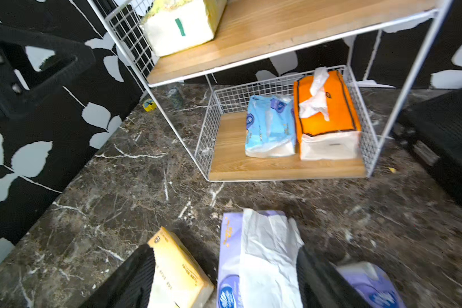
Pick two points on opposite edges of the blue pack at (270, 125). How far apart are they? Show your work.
True size ~ 13.7 cm
Edge pixels: (270, 95), (270, 157)
Size in the image = 157 - 95 = 62 px
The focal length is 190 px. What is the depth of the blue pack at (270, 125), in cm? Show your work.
Distance = focal length * true size / size in the image = 190 * 13.7 / 62 = 42.0 cm
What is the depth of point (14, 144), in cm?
49.6
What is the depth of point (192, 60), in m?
0.230
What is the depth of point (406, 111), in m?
0.305
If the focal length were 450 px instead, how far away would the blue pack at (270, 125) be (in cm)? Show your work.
Distance = focal length * true size / size in the image = 450 * 13.7 / 62 = 99.4 cm
